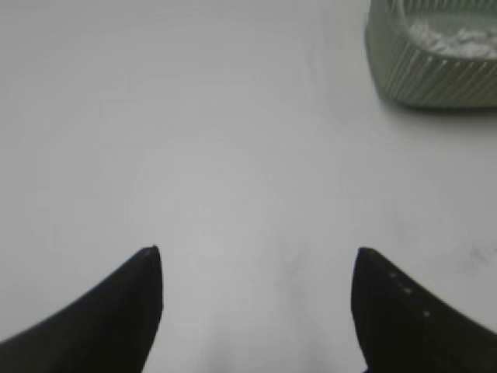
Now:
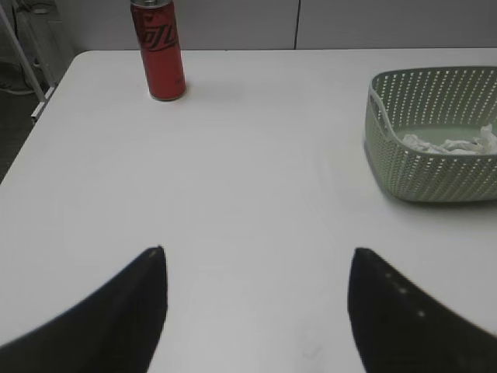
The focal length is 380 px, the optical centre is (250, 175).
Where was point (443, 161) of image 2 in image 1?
[457, 64]
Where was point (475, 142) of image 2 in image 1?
[491, 34]
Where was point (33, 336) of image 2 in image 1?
on the gripper
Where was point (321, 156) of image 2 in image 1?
[314, 45]
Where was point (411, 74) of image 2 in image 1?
out of view
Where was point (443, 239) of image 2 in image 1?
[438, 146]
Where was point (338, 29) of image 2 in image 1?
out of view
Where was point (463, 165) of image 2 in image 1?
[479, 69]
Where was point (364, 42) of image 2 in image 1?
out of view
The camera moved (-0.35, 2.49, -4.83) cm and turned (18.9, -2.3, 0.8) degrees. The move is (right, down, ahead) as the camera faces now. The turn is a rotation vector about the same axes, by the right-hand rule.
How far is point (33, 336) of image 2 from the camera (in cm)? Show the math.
In image 1: it moves with the camera, so can't triangulate
Depth by eye ~ 7.2 cm
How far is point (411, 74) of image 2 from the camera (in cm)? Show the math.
In image 1: out of view, so can't triangulate
Depth by eye ~ 47.3 cm
